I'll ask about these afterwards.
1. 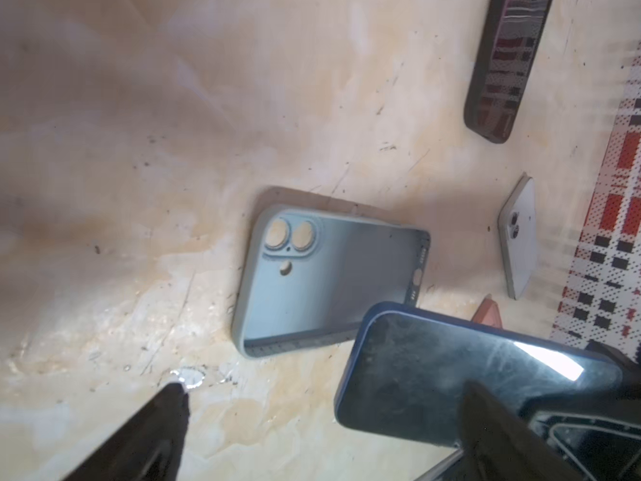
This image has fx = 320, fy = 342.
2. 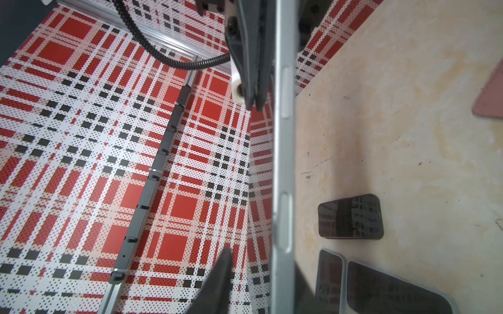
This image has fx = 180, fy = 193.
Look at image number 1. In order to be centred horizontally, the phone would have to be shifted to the left.
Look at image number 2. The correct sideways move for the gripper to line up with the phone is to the right.
